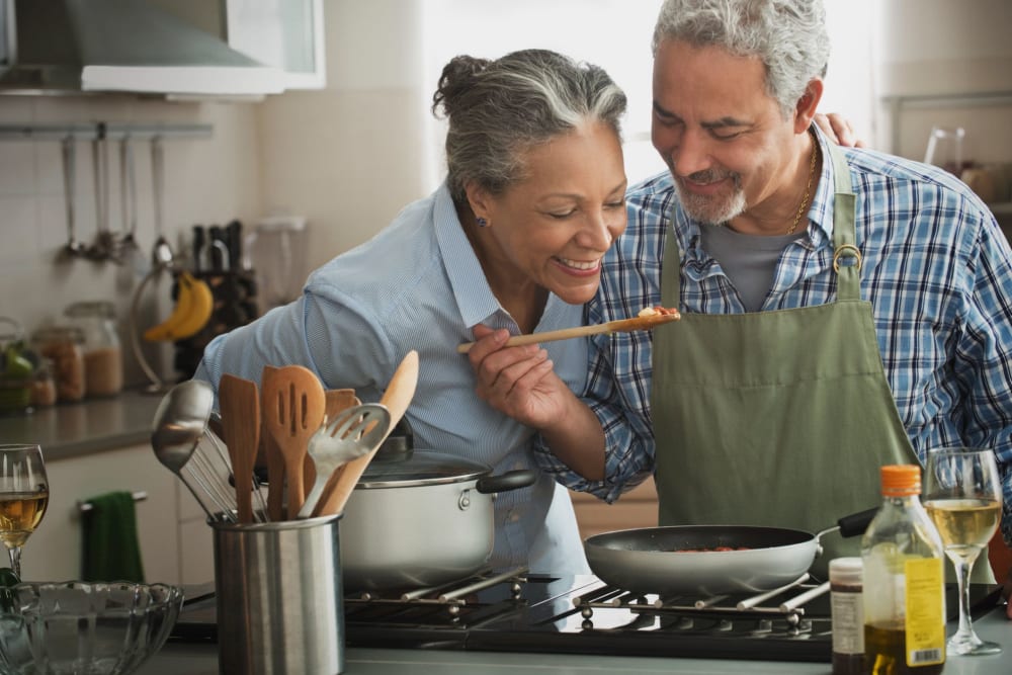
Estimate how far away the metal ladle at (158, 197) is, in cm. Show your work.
Edges: (161, 137), (163, 268)
Real span across the line of sight ≈ 31.6 cm
Span in the image = sqrt((163 - 161)^2 + (268 - 137)^2) = 131 px
Focal length ≈ 2670 px
Depth = focal length * real span / span in the image = 2670 * 31.6 / 131 = 644.1 cm
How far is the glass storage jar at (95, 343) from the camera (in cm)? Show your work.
Edges: (87, 301), (104, 397)
Real span across the line of sight ≈ 22.2 cm
Span in the image = sqrt((104 - 87)^2 + (397 - 301)^2) = 97 px
Depth = focal length * real span / span in the image = 2670 * 22.2 / 97 = 611.1 cm
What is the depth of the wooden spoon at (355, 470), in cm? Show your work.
Edges: (417, 352), (322, 516)
Real span across the line of sight ≈ 20.6 cm
Span in the image = sqrt((417 - 322)^2 + (516 - 352)^2) = 190 px
Depth = focal length * real span / span in the image = 2670 * 20.6 / 190 = 289.5 cm
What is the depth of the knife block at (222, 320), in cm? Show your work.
Edges: (217, 271), (187, 379)
Real span across the line of sight ≈ 27.1 cm
Span in the image = sqrt((217 - 187)^2 + (379 - 271)^2) = 112 px
Depth = focal length * real span / span in the image = 2670 * 27.1 / 112 = 646.0 cm
